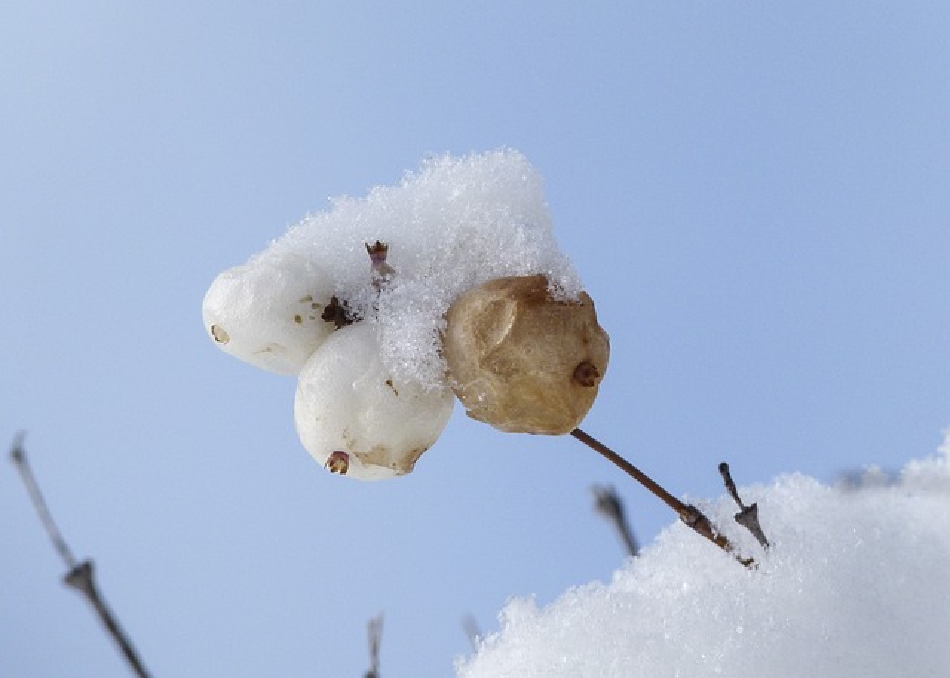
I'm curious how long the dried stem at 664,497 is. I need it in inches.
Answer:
0.7 in
